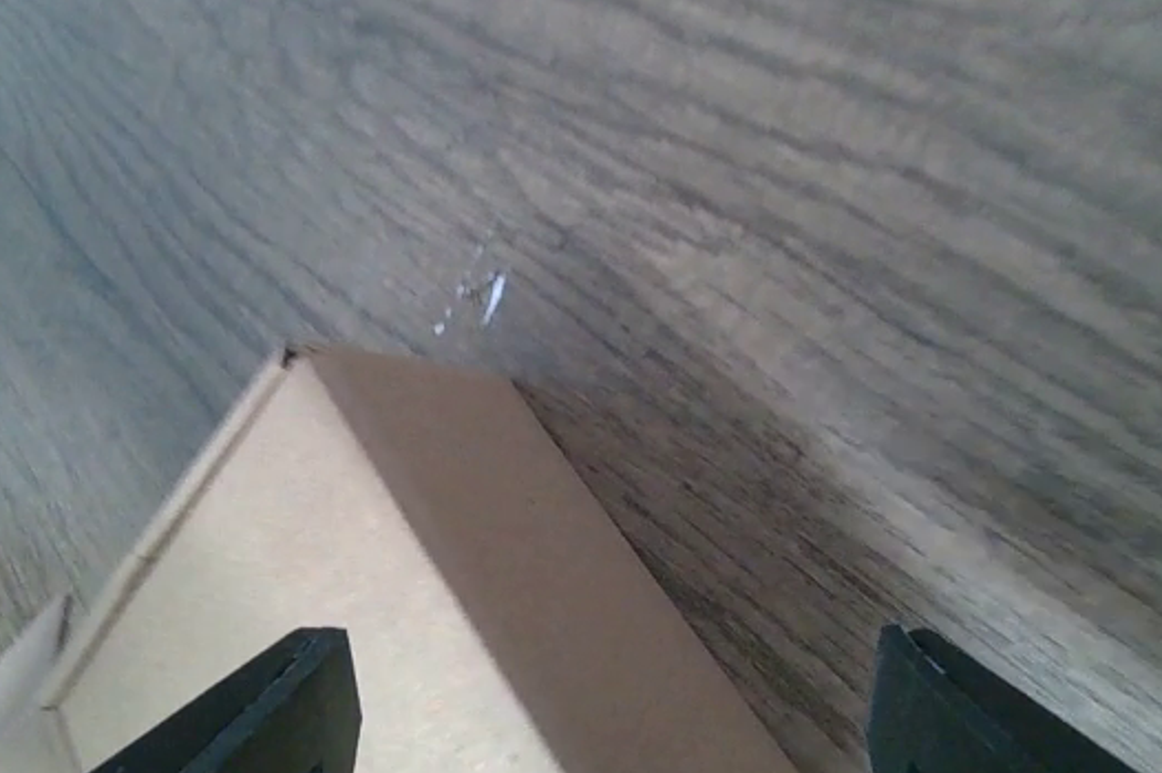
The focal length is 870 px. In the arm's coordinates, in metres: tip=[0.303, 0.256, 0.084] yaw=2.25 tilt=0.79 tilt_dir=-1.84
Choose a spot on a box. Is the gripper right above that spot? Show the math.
Box: at (555, 745)
Where the gripper would land: (811, 619)
Gap right in the picture ≈ -0.015 m
Gap up in the picture ≈ -0.011 m
Picture right, in the arm's axes = (cos(yaw), sin(yaw)) = (cos(2.25), sin(2.25)) = (-0.628, 0.778)
Picture up, in the arm's axes = (-sin(yaw), cos(yaw)) = (-0.778, -0.628)
Move = gap right × picture right + gap up × picture up = -0.015 × (-0.628, 0.778) + (-0.011) × (-0.778, -0.628) = (0.018, -0.005) m
New position = tip + move = (0.303, 0.256) + (0.018, -0.005) = (0.321, 0.251) m
Length of the move = √(0.018² + (-0.005)²) = 0.019 m
Lined up (within 0.02 m)? 0.019 < 0.02, so yes
